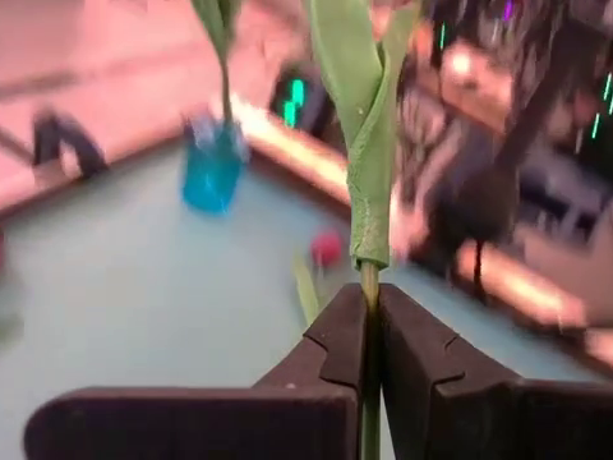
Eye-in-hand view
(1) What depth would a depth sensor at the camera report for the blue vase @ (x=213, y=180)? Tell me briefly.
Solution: Estimated at 46.6 centimetres.
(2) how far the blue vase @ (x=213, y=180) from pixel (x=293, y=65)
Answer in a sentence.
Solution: That's roughly 169.0 centimetres.
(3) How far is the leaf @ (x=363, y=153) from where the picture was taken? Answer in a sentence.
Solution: I'd estimate 10.2 centimetres.
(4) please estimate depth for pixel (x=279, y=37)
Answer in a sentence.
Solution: Pixel (x=279, y=37) sits about 384.4 centimetres away.
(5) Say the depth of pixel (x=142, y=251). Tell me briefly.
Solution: Maybe 41.3 centimetres.
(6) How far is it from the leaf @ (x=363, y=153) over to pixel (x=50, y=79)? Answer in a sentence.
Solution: It comes to 244.0 centimetres.
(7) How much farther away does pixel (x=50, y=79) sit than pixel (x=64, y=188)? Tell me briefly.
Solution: 165.4 centimetres behind.
